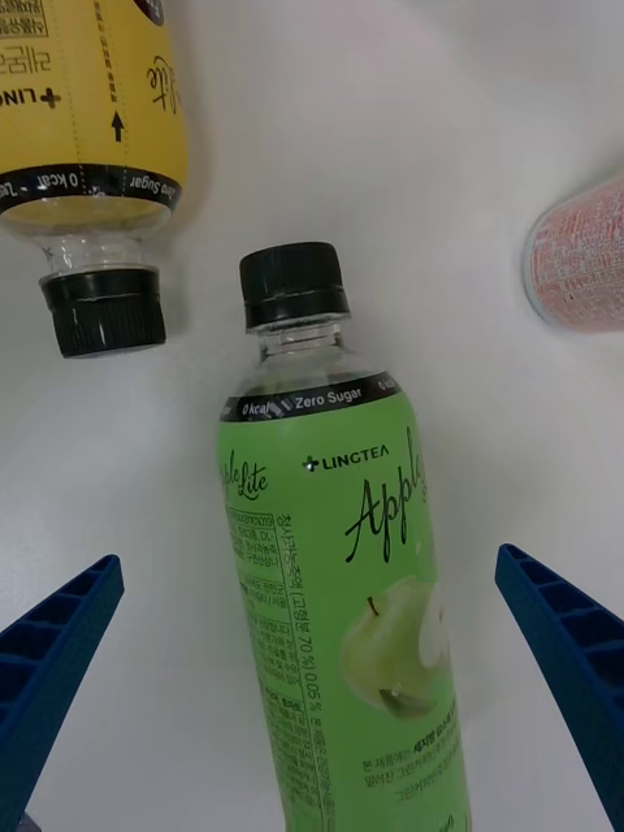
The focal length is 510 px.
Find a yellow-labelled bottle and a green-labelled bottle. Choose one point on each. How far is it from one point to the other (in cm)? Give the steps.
Yellow-labelled bottle: pixel (98, 117), depth: about 11.8 cm
Green-labelled bottle: pixel (338, 572), depth: about 13.4 cm
Gap in the image plane: about 12.5 cm
Depth gap = 13.4 - 11.8 = 1.6 cm
Straight-line distance = sqrt(gap in the image plane^2 + depth gap^2) = sqrt(12.5^2 + 1.6^2) = 12.6 cm
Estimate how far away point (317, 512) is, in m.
0.132
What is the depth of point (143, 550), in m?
0.188
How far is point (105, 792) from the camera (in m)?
0.195
